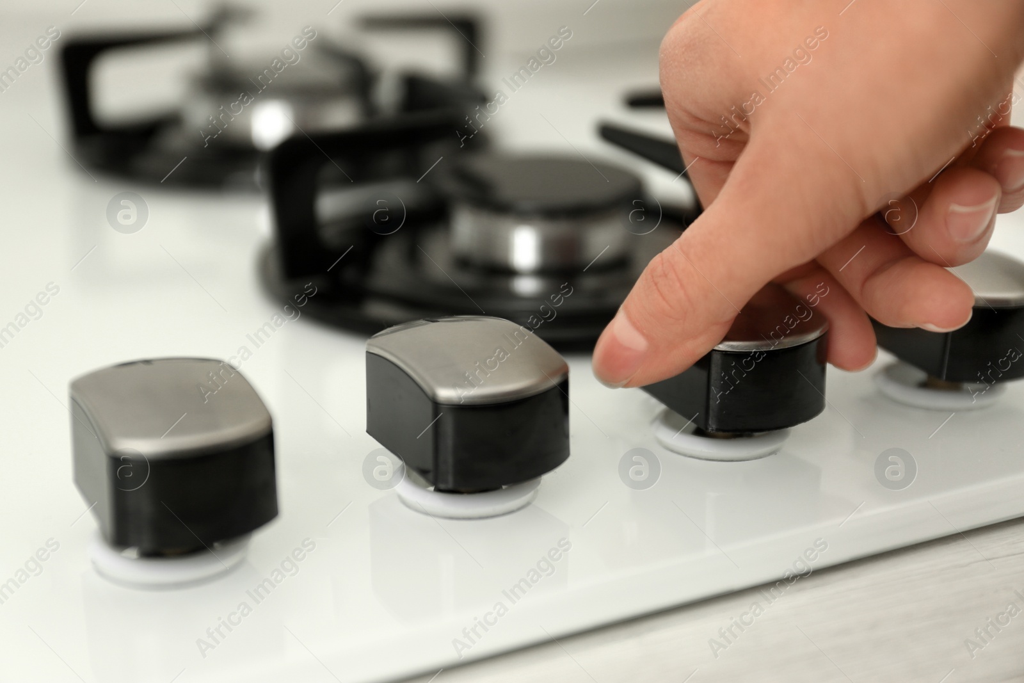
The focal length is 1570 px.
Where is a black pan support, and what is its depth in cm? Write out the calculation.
Location: (226, 160)
Opposite edges: (73, 123), (475, 68)
Size in pixels = sqrt((475 - 73)^2 + (123 - 68)^2) = 406 px
Real size ≈ 14.9 cm
Depth = focal length * real size / size in pixels = 1570 * 14.9 / 406 = 57.6 cm
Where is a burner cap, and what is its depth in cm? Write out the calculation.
Location: (541, 185)
Opposite edges: (443, 181), (639, 189)
Size in pixels = sqrt((639 - 443)^2 + (189 - 181)^2) = 196 px
Real size ≈ 5.5 cm
Depth = focal length * real size / size in pixels = 1570 * 5.5 / 196 = 44.1 cm
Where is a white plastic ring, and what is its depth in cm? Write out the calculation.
Location: (166, 564)
Opposite edges: (95, 566), (244, 558)
Size in pixels = sqrt((244 - 95)^2 + (566 - 558)^2) = 149 px
Real size ≈ 3.0 cm
Depth = focal length * real size / size in pixels = 1570 * 3.0 / 149 = 31.6 cm
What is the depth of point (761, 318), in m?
0.355
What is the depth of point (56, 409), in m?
0.377
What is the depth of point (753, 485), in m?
0.352
